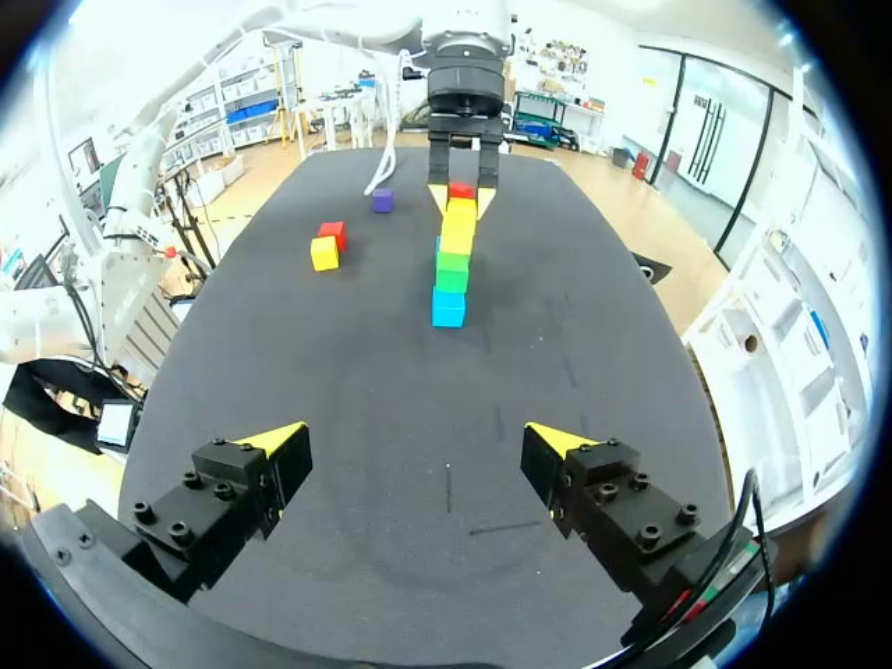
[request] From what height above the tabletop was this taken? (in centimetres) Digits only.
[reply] 23.4
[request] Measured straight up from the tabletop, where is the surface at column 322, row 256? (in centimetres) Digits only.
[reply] 2.0
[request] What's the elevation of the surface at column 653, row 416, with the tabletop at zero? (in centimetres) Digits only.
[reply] 0.0
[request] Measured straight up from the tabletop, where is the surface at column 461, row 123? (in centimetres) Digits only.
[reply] 17.3
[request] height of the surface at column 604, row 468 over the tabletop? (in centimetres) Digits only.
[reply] 16.6
